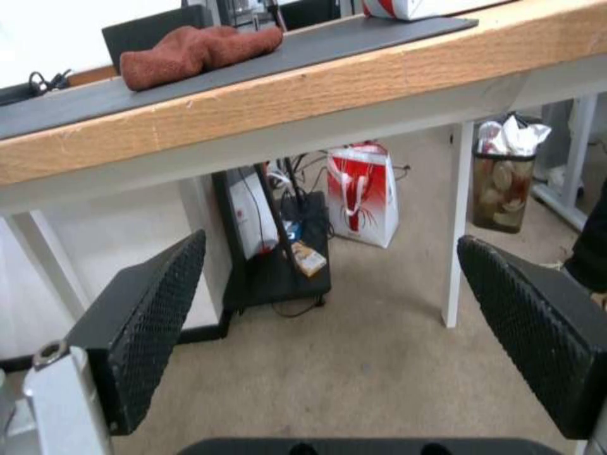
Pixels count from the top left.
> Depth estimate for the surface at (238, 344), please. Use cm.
Looks like 112.9 cm.
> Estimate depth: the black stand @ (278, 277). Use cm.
Its depth is about 118.6 cm.
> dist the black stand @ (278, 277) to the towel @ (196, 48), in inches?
Close to 37.1 in.
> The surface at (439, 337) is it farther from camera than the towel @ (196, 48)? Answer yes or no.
yes
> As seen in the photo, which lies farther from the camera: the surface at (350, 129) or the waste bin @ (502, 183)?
The waste bin @ (502, 183) is further.
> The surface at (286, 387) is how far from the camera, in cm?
I'd say 96.4 cm.
